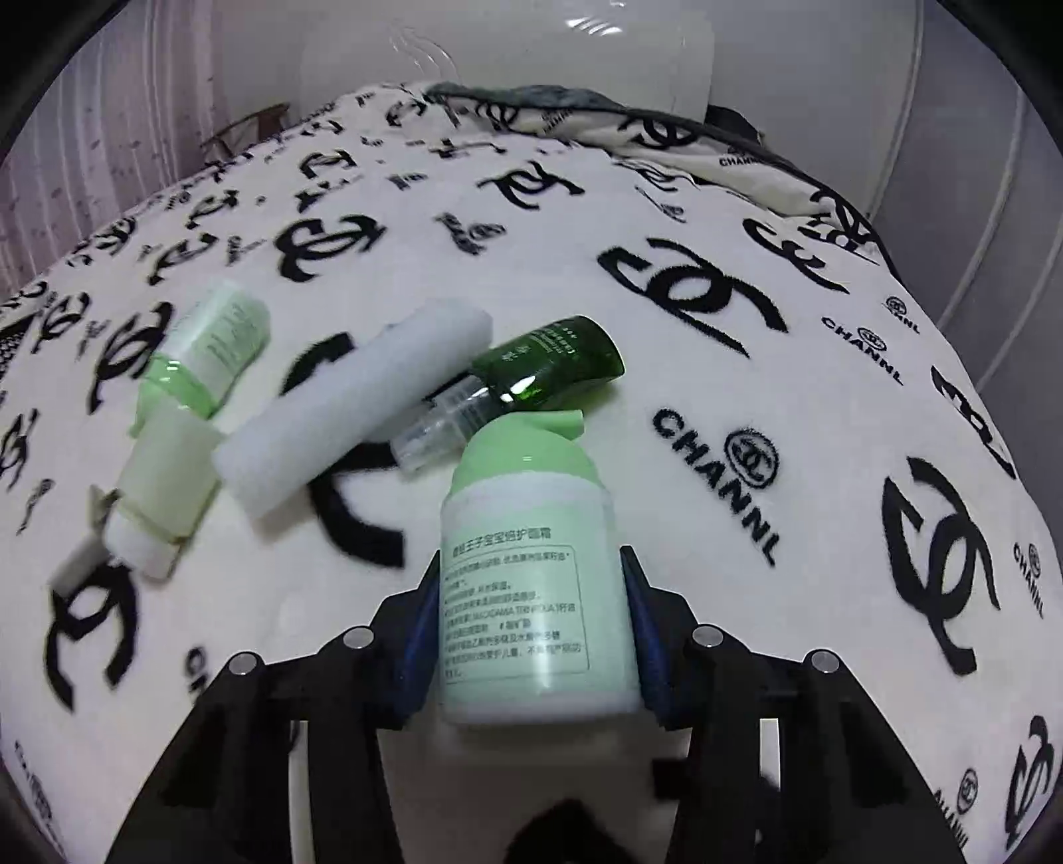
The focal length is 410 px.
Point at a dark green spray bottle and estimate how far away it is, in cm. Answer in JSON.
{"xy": [531, 376], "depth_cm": 13.6}
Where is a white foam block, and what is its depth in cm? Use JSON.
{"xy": [352, 406], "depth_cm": 13.2}
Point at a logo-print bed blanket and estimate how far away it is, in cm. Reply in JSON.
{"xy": [830, 412], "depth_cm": 16.2}
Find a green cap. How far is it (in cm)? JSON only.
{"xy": [525, 452], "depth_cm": 10.3}
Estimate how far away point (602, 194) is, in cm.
30.4
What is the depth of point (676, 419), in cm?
15.4
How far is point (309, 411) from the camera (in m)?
0.12
